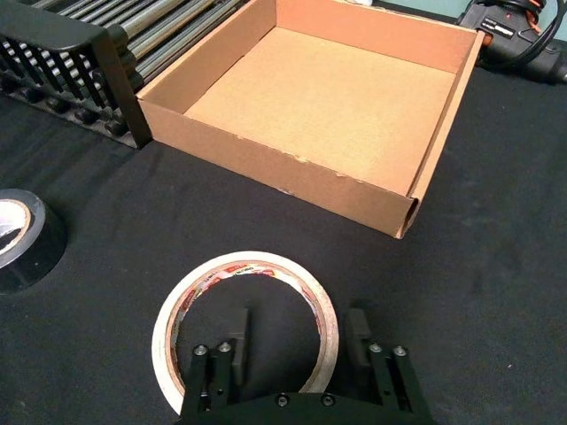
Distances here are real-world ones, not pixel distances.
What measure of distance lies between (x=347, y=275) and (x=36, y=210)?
0.611 ft

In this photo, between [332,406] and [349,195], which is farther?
[349,195]

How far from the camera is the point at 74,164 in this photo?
0.844ft

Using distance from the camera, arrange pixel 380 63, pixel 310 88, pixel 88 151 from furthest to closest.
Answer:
1. pixel 380 63
2. pixel 310 88
3. pixel 88 151

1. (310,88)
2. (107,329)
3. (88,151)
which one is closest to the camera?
(107,329)

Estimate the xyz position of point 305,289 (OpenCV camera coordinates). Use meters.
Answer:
(0.011, 0.040, 0.194)

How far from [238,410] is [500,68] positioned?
34.7 cm

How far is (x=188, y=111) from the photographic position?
289 millimetres

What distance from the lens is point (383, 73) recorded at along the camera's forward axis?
1.034 ft

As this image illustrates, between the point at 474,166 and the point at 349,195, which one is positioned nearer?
the point at 349,195

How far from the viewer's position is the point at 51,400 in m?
0.166

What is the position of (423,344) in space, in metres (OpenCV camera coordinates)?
(0.070, 0.065, 0.178)

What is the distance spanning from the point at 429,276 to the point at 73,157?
0.864 feet

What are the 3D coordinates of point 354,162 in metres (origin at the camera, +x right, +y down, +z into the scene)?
(0.050, -0.040, 0.252)

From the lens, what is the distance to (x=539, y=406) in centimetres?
16.1

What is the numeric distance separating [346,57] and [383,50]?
0.036m

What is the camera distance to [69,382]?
17.1 cm

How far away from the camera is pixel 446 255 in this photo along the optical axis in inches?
8.19

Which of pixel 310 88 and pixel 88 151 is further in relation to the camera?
pixel 310 88

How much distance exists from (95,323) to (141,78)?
0.165m

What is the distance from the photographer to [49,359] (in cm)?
17.7

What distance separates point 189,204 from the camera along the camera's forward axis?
9.18 inches

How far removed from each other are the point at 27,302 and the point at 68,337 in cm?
3.7
